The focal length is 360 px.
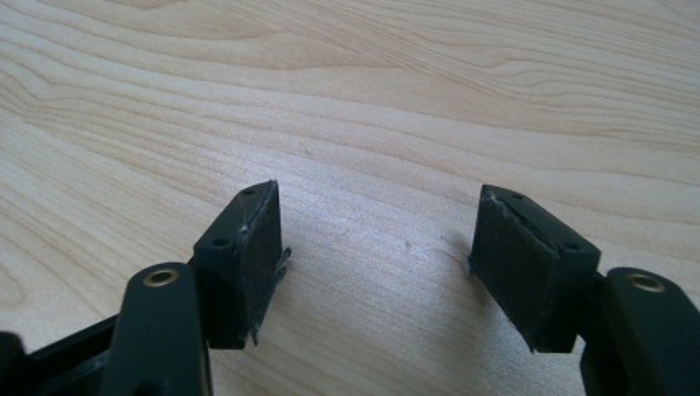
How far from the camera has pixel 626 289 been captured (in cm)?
5.9

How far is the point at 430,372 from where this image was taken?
9.5 cm

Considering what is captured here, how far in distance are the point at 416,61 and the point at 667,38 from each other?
0.383ft

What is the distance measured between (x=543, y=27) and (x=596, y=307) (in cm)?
14.8

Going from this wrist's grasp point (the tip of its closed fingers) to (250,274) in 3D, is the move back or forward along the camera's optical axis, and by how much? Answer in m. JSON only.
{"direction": "back", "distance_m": 0.041}

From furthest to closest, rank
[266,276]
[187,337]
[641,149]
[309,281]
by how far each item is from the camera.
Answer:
[641,149]
[309,281]
[266,276]
[187,337]

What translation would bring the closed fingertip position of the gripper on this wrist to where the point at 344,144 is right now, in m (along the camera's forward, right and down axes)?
(0.017, -0.011, -0.026)

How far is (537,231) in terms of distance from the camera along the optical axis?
0.069m

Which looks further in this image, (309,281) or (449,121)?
(449,121)

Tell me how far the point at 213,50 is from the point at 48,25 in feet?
0.254

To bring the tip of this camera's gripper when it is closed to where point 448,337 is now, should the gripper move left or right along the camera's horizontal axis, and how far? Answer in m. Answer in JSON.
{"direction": "right", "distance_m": 0.018}

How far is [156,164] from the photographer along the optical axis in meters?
0.124

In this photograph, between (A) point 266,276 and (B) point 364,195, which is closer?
(A) point 266,276

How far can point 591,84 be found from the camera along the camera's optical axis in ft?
0.481

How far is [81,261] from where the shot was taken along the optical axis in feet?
0.351

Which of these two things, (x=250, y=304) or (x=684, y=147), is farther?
(x=684, y=147)

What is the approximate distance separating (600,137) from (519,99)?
0.032m

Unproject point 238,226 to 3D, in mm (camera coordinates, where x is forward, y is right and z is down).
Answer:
(73, -23, 6)

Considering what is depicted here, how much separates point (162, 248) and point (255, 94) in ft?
0.219

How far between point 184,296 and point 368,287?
56 millimetres

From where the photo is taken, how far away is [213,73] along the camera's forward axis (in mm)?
145

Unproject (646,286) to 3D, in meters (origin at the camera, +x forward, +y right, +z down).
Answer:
(0.061, 0.051, 0.015)

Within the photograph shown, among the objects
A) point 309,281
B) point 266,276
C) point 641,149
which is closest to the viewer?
point 266,276

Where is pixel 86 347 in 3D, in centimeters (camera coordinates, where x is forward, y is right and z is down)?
(6.3, -4.6, 2.6)

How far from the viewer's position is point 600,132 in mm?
135

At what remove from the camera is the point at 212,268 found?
0.067 m

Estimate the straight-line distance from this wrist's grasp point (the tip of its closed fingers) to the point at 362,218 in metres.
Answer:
0.006
